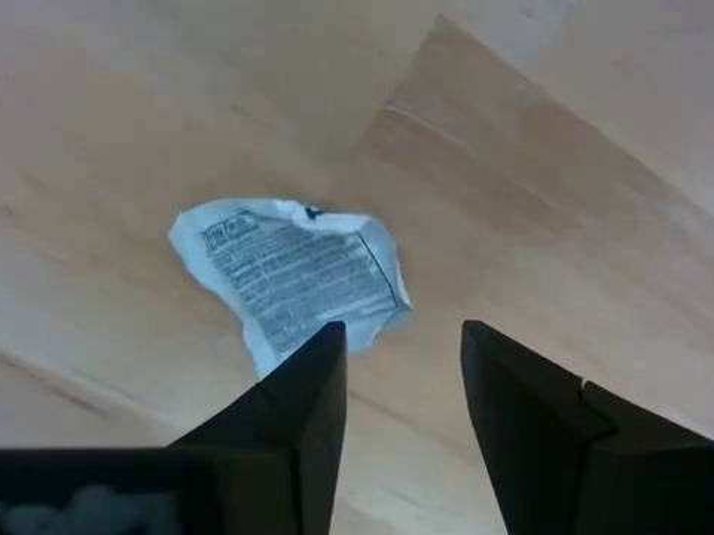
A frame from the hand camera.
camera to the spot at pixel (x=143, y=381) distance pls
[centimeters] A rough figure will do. 14 cm
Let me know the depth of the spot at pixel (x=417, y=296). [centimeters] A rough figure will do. 12 cm
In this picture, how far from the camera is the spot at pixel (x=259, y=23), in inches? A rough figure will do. 4 in
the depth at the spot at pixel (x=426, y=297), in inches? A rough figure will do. 5 in
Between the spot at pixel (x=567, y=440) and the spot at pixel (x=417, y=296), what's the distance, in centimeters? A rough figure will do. 6 cm
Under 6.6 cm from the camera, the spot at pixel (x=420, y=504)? No
